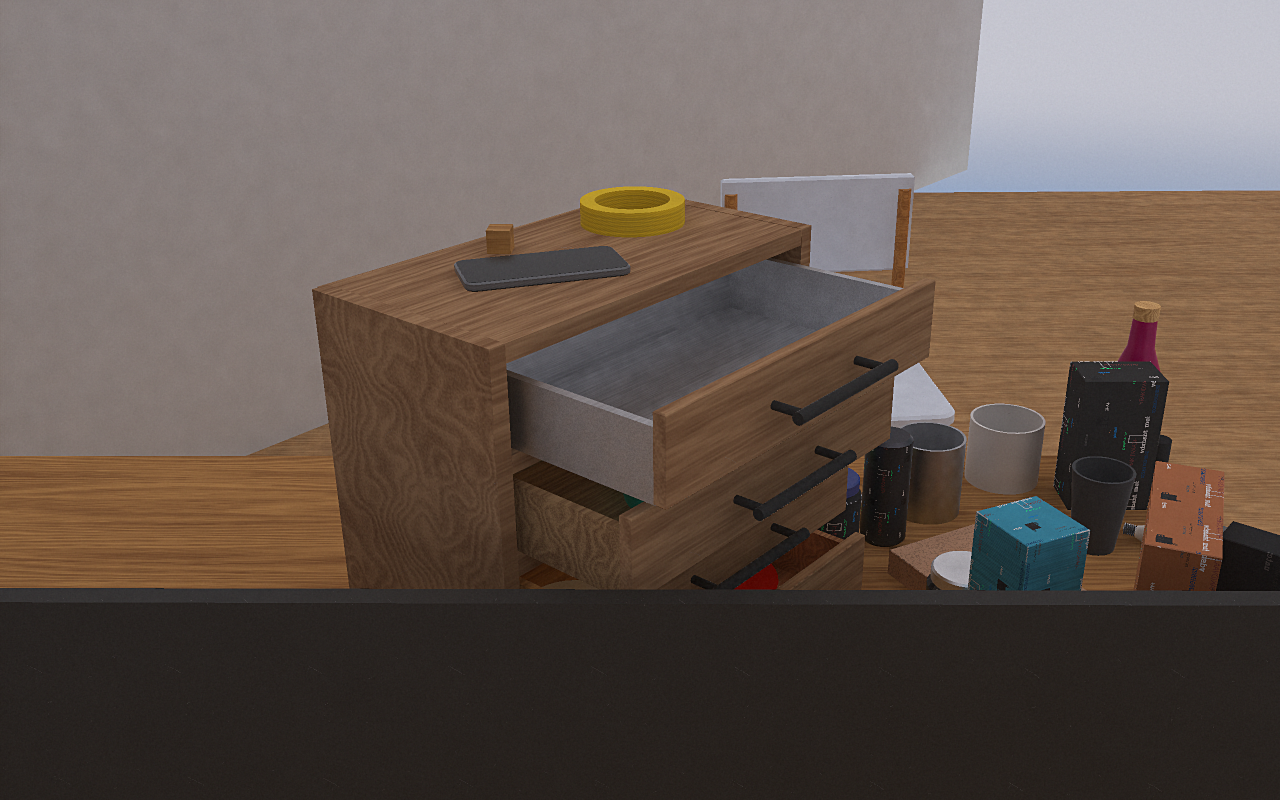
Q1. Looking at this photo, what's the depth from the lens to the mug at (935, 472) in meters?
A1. 1.46 metres

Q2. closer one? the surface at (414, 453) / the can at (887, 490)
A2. the surface at (414, 453)

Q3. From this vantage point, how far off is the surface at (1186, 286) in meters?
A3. 4.59 metres

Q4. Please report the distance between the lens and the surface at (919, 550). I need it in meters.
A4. 1.37 metres

